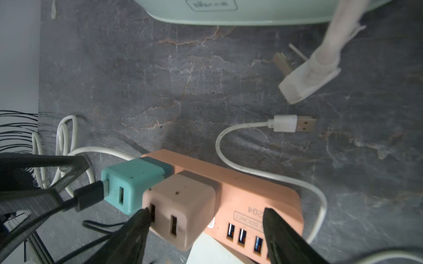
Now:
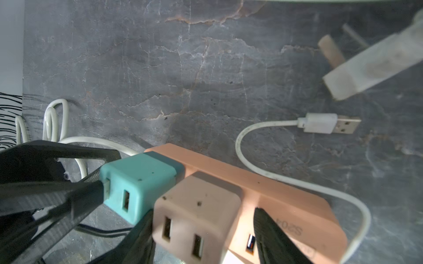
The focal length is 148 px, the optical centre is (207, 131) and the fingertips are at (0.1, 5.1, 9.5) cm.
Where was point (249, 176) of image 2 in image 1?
[229, 173]
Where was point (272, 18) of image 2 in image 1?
[242, 37]
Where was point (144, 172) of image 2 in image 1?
[136, 172]
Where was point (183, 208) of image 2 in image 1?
[163, 196]
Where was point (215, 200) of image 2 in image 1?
[191, 191]
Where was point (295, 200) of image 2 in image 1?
[264, 191]
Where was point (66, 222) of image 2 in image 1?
[75, 212]
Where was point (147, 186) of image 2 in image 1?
[137, 182]
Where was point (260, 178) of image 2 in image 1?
[238, 174]
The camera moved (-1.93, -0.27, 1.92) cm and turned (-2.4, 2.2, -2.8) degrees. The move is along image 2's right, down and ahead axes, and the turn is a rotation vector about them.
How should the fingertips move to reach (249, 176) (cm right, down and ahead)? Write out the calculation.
Match in image 1: (229, 173)
Lens distortion: small
With the camera's turn undone = (229, 173) rotated by (2.4, -2.2, 2.8) degrees = (221, 167)
Disparity in x = 221 − 249 = -28 px
Pixels from centre = 221 − 207 = 14 px
Depth = (focal length × move right − pixels from centre × move ahead) ÷ disparity = (148 × (-1.93) − 14 × 1.92) ÷ (-28) = (-285.64 − 26.88) ÷ (-28) = -312.52 ÷ (-28) = 11.2 cm
Right of the camera ≈ 3.1 cm
Down from the camera ≈ 3.2 cm
From the fingertips = (right, down, depth) − fingertips = (3.1, 3.2, 11.2) − (0.1, 5.1, 9.5) = (3.0, -1.9, 1.7) cm
Between the fingers? no
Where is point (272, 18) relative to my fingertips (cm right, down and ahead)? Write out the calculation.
Match in image 1: (242, 37)
Lens distortion: small
With the camera's turn undone = (242, 37) rotated by (2.4, -2.2, 2.8) degrees = (242, 31)
Disparity in x = 242 − 272 = -30 px
Pixels from centre = 242 − 207 = 35 px
Depth = (focal length × move right − pixels from centre × move ahead) ÷ disparity = (148 × (-1.93) − 35 × 1.92) ÷ (-30) = (-285.64 − 67.2) ÷ (-30) = -352.84 ÷ (-30) = 11.8 cm
Right of the camera ≈ 5.2 cm
Down from the camera ≈ -8.4 cm
From the fingertips = (right, down, depth) − fingertips = (5.2, -8.4, 11.8) − (0.1, 5.1, 9.5) = (5.1, -13.5, 2.3) cm
Between the fingers? no
